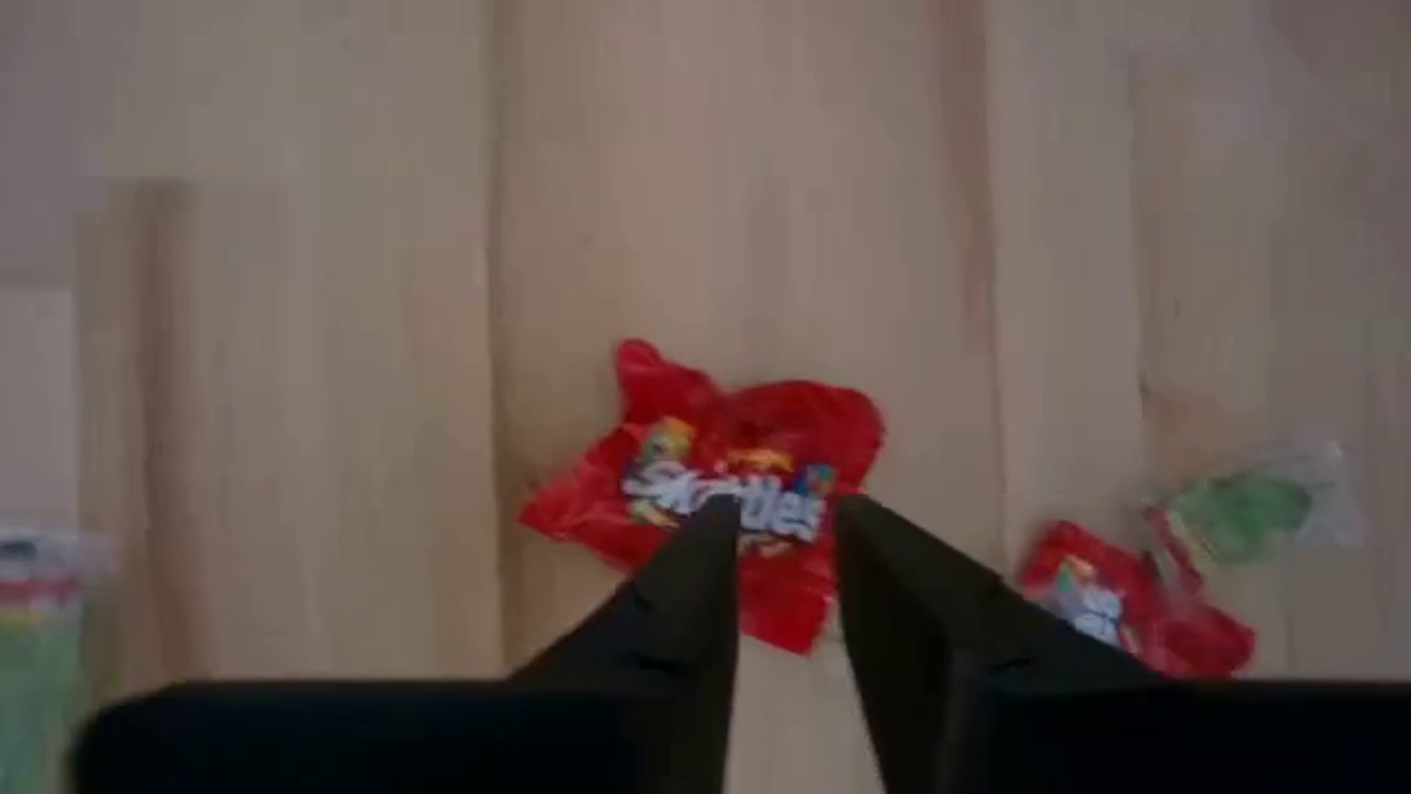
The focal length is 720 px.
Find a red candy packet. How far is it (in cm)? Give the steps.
Pixel: (1085, 576)
Endpoints: (1031, 552), (1245, 663)
Apparent size = sqrt((1245 - 1031)**2 + (663 - 552)**2) = 241 px
Real size ~ 7.2 cm
Depth = focal length * real size / apparent size = 720 * 7.2 / 241 = 21.5 cm
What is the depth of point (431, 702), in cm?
3.6
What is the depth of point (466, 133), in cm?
17.9
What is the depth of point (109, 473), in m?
0.164
